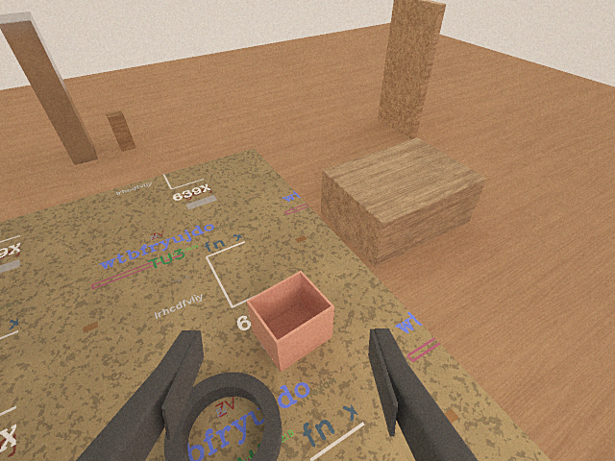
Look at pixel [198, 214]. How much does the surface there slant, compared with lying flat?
approx. 0 degrees
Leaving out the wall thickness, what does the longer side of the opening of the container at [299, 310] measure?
approx. 6.8 cm
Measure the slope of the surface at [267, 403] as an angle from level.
approx. 1 degree
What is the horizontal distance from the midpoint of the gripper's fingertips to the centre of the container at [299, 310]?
approx. 14.4 cm
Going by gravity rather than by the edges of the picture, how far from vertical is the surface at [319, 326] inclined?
approx. 0 degrees
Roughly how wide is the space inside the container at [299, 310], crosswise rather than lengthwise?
approx. 5.8 cm
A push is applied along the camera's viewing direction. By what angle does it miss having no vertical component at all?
approx. 43 degrees
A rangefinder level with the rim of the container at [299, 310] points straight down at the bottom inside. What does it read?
approx. 6.1 cm
